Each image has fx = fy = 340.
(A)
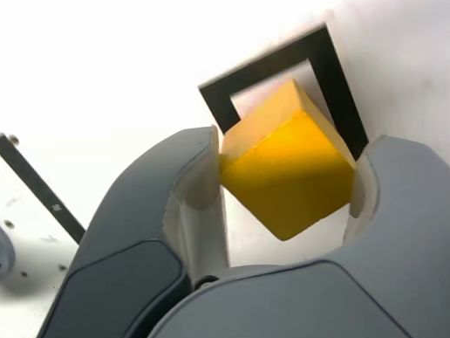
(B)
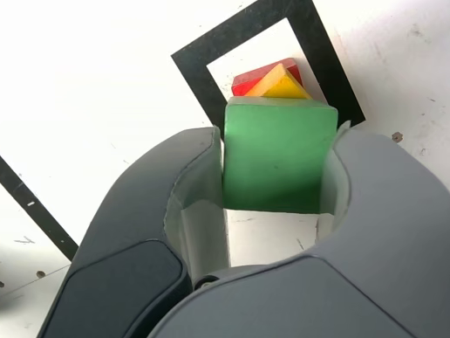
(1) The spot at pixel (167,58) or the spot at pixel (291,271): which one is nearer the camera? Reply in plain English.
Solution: Measured from the camera, the closer of the spot at pixel (167,58) and the spot at pixel (291,271) is the spot at pixel (291,271).
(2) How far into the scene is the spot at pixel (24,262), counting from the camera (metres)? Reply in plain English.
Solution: The distance from the camera to the spot at pixel (24,262) is 0.325 m.
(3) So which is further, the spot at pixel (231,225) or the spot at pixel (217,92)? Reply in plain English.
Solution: Of the spot at pixel (231,225) and the spot at pixel (217,92), the camera is farther from the spot at pixel (231,225).
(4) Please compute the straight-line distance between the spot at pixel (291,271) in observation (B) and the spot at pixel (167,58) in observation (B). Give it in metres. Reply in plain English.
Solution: The distance from the spot at pixel (291,271) in observation (B) to the spot at pixel (167,58) in observation (B) is 0.203 m.
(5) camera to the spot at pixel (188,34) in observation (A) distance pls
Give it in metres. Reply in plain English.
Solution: The range from the camera to the spot at pixel (188,34) in observation (A) is 0.231 m.
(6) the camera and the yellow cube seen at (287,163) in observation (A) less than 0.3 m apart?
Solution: Yes
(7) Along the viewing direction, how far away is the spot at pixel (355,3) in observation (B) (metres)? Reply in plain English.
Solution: The distance between the lens and the spot at pixel (355,3) in observation (B) is 0.209 m.
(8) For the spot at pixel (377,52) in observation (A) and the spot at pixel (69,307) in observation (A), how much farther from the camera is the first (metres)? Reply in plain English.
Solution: The range offset of the spot at pixel (377,52) in observation (A) beyond the spot at pixel (69,307) in observation (A) is 0.160 m.
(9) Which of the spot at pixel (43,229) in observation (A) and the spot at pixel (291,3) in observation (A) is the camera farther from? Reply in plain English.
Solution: Of the spot at pixel (43,229) in observation (A) and the spot at pixel (291,3) in observation (A), the one farther from the camera is the spot at pixel (43,229) in observation (A).
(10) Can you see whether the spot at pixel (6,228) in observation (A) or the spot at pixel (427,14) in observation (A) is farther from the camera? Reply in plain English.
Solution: Of the spot at pixel (6,228) in observation (A) and the spot at pixel (427,14) in observation (A), the more remote from the camera is the spot at pixel (6,228) in observation (A).
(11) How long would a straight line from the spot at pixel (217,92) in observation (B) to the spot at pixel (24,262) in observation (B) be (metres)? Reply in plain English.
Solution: Going straight from the spot at pixel (217,92) in observation (B) to the spot at pixel (24,262) in observation (B) covers 0.253 m.
